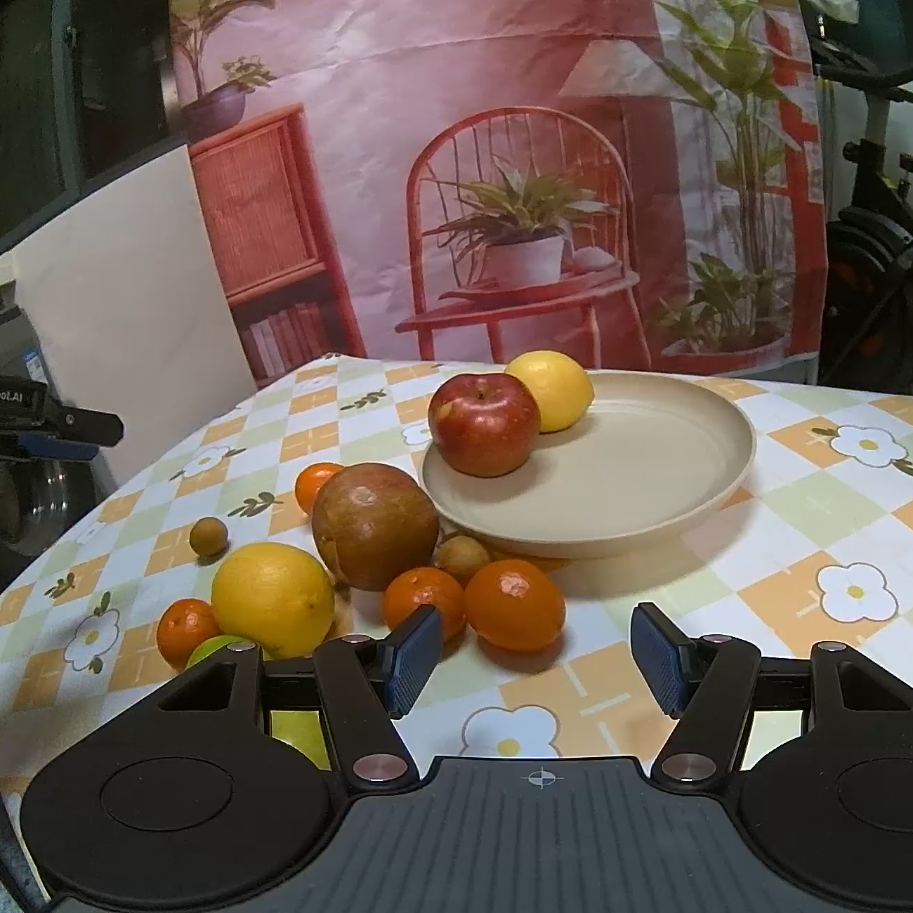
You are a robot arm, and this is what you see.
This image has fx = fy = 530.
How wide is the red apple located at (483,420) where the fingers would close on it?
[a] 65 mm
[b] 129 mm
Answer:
[a]
